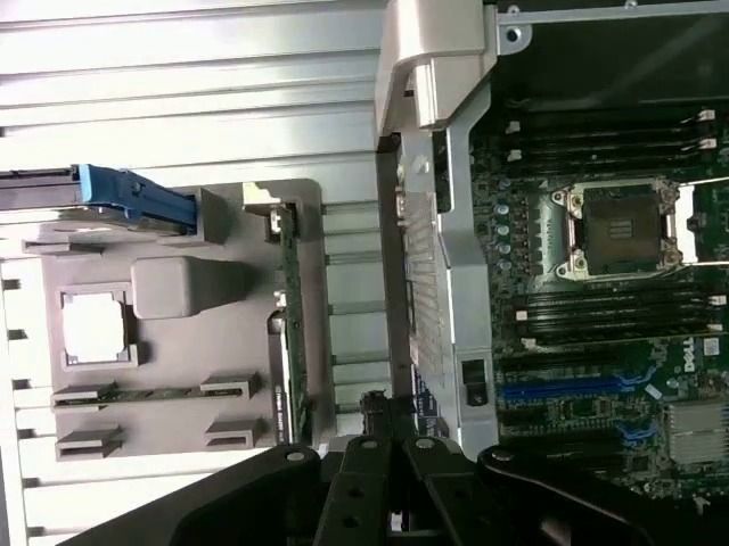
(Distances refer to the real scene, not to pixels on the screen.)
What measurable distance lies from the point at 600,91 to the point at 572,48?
10.4cm

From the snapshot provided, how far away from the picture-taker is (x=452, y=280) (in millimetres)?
187

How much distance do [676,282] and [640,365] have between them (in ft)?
0.226

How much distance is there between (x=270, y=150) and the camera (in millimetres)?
349

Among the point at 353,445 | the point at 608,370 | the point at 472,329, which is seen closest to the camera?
the point at 353,445

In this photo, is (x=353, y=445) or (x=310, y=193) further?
(x=310, y=193)

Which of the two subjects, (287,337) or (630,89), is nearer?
(287,337)

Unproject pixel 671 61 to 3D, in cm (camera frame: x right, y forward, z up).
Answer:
(18.1, 26.1, 12.8)

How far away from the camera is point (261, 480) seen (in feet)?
0.298

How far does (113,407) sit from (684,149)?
0.478m

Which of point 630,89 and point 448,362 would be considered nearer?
point 448,362

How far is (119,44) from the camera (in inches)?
13.64

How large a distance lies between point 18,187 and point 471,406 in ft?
0.721

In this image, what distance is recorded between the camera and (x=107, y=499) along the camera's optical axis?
356mm

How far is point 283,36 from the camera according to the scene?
345 millimetres

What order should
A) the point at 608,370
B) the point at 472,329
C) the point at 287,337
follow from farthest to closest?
1. the point at 608,370
2. the point at 287,337
3. the point at 472,329

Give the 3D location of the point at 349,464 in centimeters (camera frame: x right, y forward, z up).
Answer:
(-0.3, 9.7, -4.1)

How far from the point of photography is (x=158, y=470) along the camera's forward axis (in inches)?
13.98

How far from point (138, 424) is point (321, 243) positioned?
0.201m

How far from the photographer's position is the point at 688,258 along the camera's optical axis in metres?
0.328

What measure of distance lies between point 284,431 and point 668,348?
29.3cm

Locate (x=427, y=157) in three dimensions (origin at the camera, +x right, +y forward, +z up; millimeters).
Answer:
(29, 201, 54)

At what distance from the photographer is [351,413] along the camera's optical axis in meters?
0.355
